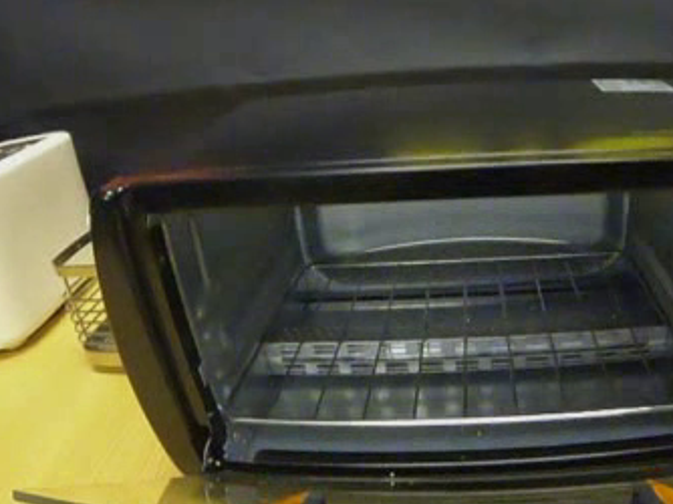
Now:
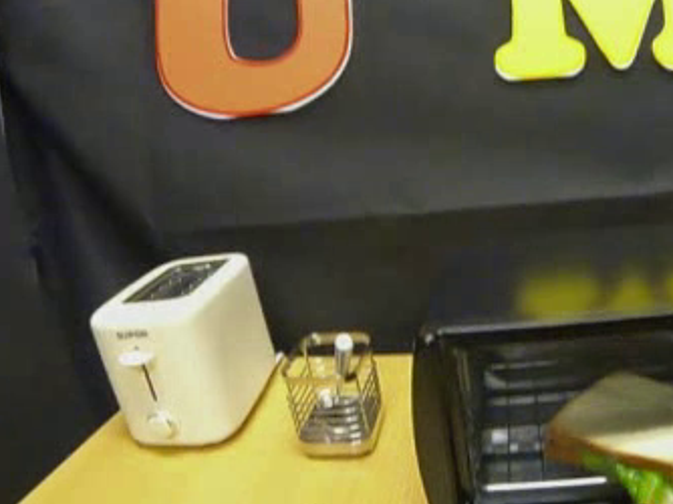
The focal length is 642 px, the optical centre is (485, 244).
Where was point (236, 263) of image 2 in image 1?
[53, 141]
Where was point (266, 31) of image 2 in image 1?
out of view
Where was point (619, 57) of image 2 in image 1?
out of view
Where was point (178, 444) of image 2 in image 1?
out of view
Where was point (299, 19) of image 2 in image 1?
out of view
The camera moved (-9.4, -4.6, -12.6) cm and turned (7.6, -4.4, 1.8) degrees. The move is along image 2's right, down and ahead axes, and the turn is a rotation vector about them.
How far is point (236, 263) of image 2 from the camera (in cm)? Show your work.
In image 1: (53, 141)
Lens distortion: too large to triangulate
Depth by eye ≈ 64.8 cm
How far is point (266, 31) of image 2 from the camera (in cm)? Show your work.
In image 1: out of view, so can't triangulate
Depth by eye ≈ 70.9 cm
